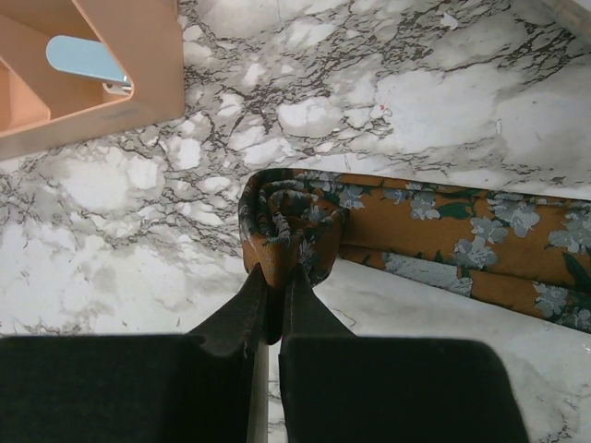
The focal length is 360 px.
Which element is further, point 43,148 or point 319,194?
point 43,148

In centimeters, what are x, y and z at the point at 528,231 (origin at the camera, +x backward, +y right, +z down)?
(-14.8, 9.5, 0.2)

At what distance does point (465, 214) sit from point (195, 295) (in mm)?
175

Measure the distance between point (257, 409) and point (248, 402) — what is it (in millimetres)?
15

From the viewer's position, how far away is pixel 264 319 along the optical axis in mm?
93

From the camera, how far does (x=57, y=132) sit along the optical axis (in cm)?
26.7

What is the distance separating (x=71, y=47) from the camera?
0.721ft

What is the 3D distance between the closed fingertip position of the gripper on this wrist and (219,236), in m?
0.098

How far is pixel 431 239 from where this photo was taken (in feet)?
0.548

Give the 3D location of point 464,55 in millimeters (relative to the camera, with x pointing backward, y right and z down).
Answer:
(-171, 80, -81)

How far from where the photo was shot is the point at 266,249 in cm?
12.1

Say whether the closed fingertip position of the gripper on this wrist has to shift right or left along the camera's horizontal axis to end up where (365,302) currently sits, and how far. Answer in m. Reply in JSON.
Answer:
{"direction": "right", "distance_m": 0.043}

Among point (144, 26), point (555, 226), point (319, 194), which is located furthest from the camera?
point (144, 26)

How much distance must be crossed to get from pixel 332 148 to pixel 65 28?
7.73 inches

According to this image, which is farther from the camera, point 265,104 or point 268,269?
point 265,104

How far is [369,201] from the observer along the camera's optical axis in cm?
17.9

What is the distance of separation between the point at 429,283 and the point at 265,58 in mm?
160

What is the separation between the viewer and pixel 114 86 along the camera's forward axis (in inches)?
10.13

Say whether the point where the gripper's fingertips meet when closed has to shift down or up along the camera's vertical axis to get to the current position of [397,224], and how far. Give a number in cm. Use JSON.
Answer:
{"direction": "up", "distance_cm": 1.9}

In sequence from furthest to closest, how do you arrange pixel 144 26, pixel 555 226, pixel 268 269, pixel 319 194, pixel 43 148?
pixel 43 148
pixel 144 26
pixel 319 194
pixel 555 226
pixel 268 269

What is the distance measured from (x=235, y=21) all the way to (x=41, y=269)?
27.3 centimetres

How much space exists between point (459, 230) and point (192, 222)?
0.547ft

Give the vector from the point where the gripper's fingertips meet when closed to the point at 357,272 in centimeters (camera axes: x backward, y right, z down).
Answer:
(-4.7, 3.9, 0.6)

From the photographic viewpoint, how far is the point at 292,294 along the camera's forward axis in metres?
0.108

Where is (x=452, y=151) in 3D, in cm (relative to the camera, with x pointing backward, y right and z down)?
(-17.4, 7.4, -3.6)

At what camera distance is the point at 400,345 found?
1.31 inches
